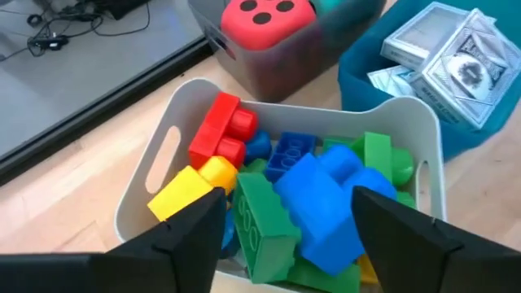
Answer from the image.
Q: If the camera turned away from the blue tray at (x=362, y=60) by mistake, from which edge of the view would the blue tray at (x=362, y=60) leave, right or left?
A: right
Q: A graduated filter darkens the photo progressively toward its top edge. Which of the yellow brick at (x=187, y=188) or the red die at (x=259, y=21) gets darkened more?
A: the red die
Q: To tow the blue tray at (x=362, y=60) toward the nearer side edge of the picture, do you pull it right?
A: yes
